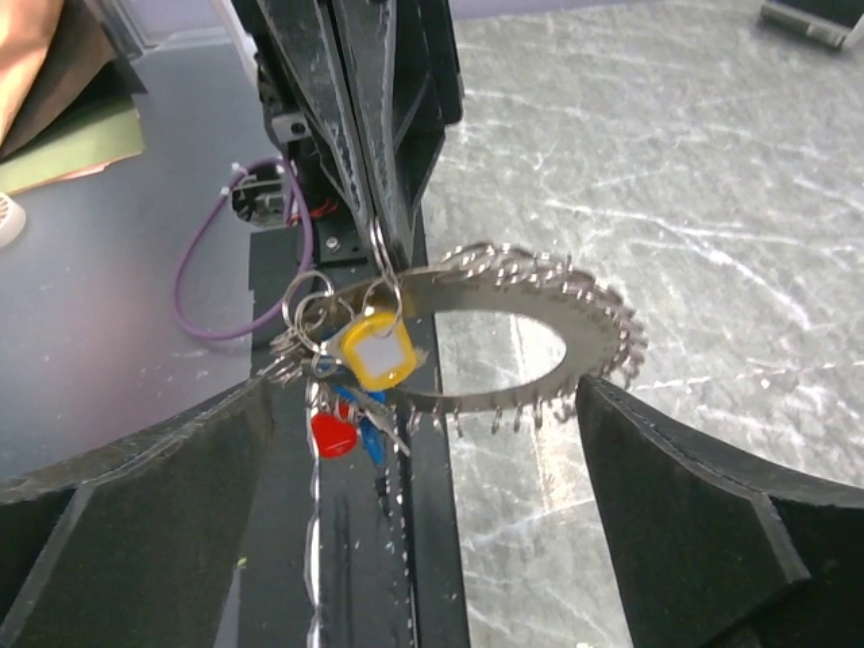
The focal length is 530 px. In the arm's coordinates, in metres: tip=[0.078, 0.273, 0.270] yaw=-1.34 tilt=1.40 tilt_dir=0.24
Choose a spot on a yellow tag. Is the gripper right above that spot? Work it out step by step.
Yellow tag: at (380, 357)
Going straight down, the gripper lands at: (456, 532)
Error right in the picture ≈ -0.015 m
Error up in the picture ≈ 0.016 m
Picture right, in the arm's axes = (cos(yaw), sin(yaw)) = (cos(-1.34), sin(-1.34)) = (0.229, -0.973)
Picture up, in the arm's axes = (-sin(yaw), cos(yaw)) = (0.973, 0.229)
Move = error right × picture right + error up × picture up = -0.015 × (0.229, -0.973) + 0.016 × (0.973, 0.229) = (0.012, 0.018) m
Target = tip + move = (0.078, 0.273) + (0.012, 0.018) = (0.090, 0.291) m
Length of the move = √(0.012² + 0.018²) = 0.022 m
Lined up (within 0.02 m)? 0.022 ≥ 0.02, so no
